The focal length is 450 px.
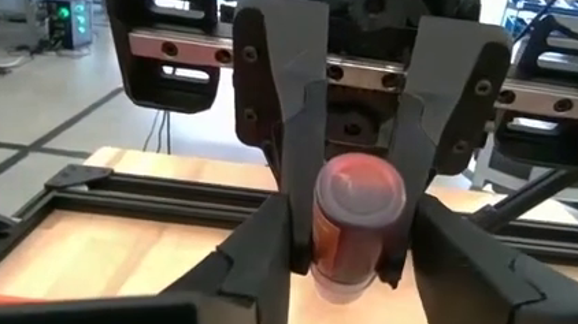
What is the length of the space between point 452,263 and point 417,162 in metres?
0.037

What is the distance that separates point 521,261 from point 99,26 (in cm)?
572.9

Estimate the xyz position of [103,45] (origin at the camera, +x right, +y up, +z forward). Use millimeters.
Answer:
(-1929, 1219, 4651)

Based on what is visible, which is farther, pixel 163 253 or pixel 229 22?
pixel 163 253

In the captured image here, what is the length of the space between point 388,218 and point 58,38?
492.2 cm

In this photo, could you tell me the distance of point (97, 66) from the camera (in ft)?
13.128

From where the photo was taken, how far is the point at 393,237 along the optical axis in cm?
9.0

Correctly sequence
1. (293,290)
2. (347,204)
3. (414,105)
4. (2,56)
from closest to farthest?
1. (347,204)
2. (414,105)
3. (293,290)
4. (2,56)

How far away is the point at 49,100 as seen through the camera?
314.5cm

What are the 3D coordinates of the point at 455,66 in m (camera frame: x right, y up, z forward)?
(0.049, 0.028, 0.127)

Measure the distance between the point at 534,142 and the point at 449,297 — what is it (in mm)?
113

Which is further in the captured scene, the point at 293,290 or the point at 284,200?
the point at 293,290

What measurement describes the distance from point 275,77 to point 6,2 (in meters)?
4.795

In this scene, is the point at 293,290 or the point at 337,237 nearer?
the point at 337,237

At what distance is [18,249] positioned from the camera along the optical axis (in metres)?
0.469

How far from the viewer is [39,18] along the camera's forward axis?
166.17 inches

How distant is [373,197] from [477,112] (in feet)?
0.243

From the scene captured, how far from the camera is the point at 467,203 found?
0.620m

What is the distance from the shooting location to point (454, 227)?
8.5cm

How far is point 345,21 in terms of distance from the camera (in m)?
0.153

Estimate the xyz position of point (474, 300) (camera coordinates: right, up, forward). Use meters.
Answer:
(0.031, -0.023, 0.074)

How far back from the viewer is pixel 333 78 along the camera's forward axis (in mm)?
161

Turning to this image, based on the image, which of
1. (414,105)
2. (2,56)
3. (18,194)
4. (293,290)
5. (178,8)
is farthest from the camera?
(2,56)
